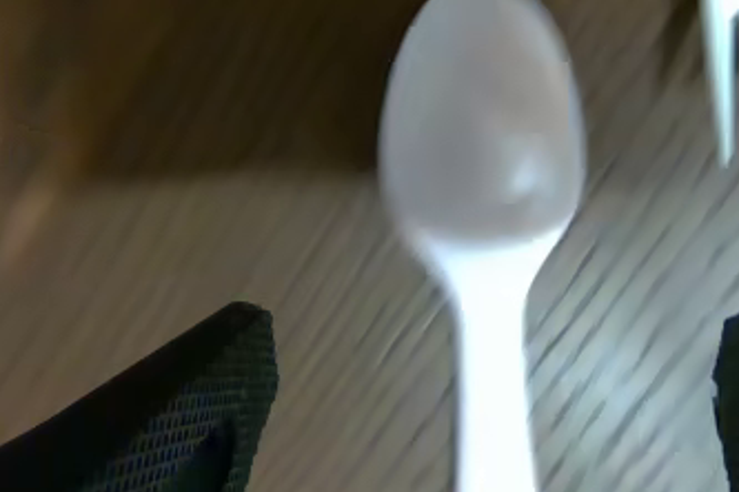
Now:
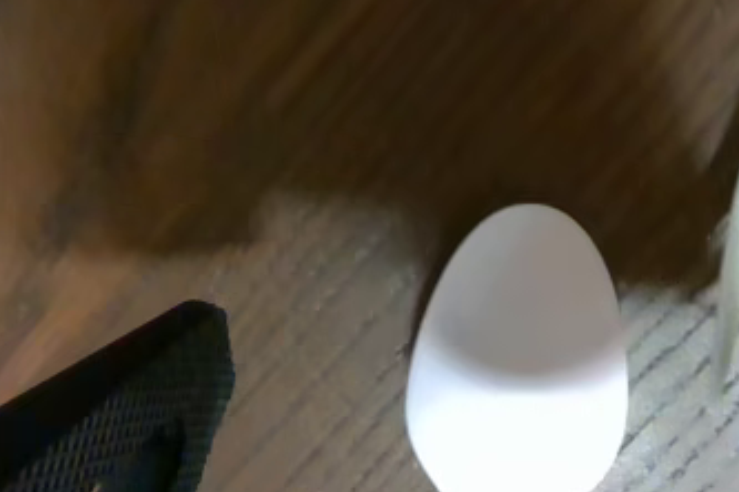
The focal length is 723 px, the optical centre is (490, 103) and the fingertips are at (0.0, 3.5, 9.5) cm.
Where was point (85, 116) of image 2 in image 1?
out of view
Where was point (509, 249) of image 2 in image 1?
[458, 25]
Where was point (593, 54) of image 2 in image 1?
out of view
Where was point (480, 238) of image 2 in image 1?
[430, 17]
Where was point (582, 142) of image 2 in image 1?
out of view
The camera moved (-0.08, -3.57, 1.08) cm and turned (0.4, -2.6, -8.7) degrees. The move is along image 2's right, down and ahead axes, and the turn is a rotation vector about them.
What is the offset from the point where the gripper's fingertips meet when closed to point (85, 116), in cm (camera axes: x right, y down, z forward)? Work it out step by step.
In image 1: out of view, so can't triangulate
Depth by eye ≈ 11.4 cm
Right of the camera = (x − centre x) × depth / focal length = (85 − 490) × 11.4 / 723 = -6.4 cm
Down from the camera = (y − centre y) × depth / focal length = (116 − 103) × 11.4 / 723 = 0.2 cm
Offset = (right, down, depth) − fingertips = (-6.4, 0.2, 11.4) − (0.0, 3.5, 9.5) = (-6.4, -3.3, 1.9) cm
Between the fingers? no
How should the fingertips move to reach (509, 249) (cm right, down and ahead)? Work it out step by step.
In image 1: (458, 25)
Lens distortion: small
Corrected for the turn = (458, 25) rotated by (-0.4, 2.6, 8.7) degrees = (502, 29)
Parallax in y = 29 − 249 = -220 px
Pixels from centre = 29 − 103 = -74 px
Depth = (focal length × move down − pixels from centre × move ahead) / parallax = (723 × (-3.57) − (-74) × 1.08) / (-220) = (-2581.11 − (-79.92)) / (-220) = -2501.19 / (-220) = 11.4 cm
Right of the camera = (x − centre x) × depth / focal length = (509 − 490) × 11.4 / 723 = 0.3 cm
Down from the camera = (y − centre y) × depth / focal length = (249 − 103) × 11.4 / 723 = 2.3 cm
Offset = (right, down, depth) − fingertips = (0.3, 2.3, 11.4) − (0.0, 3.5, 9.5) = (0.3, -1.2, 1.9) cm
Between the fingers? no
